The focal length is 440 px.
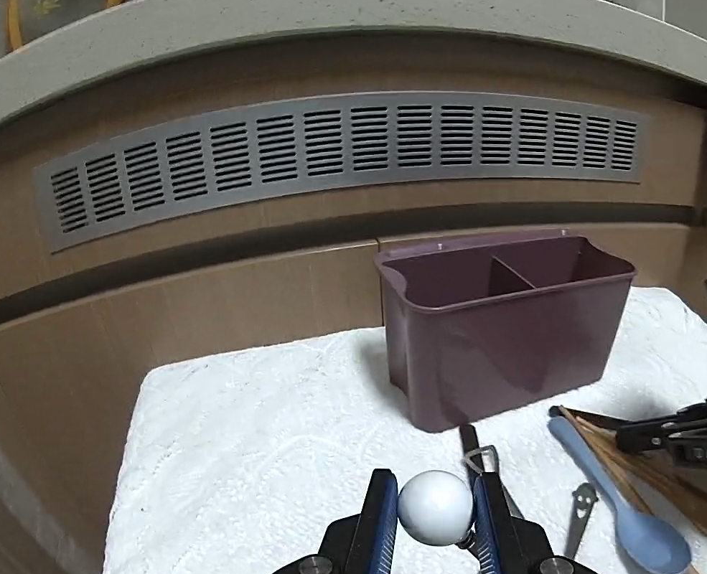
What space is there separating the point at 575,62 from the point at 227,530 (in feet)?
1.56

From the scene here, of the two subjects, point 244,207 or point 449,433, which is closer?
point 449,433

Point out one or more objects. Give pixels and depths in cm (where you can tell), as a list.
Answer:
- white ball-ended utensil (436,509)
- white cloth (260,457): 29.4 cm

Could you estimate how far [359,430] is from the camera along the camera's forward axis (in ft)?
1.02

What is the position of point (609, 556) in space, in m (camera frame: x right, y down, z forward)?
(0.146, 0.154, 0.189)

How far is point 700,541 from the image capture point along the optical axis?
178 millimetres

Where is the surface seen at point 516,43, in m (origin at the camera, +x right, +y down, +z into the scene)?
(0.131, -0.225, 0.333)

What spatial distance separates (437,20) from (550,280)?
239mm

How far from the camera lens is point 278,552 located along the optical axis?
22.4 cm

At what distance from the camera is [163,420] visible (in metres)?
0.34

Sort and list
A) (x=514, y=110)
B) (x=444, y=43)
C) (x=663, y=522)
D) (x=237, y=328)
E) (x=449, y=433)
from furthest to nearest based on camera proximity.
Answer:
1. (x=237, y=328)
2. (x=514, y=110)
3. (x=444, y=43)
4. (x=449, y=433)
5. (x=663, y=522)

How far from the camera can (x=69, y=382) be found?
0.40 m

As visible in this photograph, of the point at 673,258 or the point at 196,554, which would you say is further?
the point at 673,258

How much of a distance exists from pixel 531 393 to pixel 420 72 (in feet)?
0.91

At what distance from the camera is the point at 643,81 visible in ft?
1.17

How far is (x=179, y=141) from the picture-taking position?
1.079 feet

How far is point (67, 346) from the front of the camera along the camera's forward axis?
37.9 centimetres

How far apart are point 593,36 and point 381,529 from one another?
41.5 cm
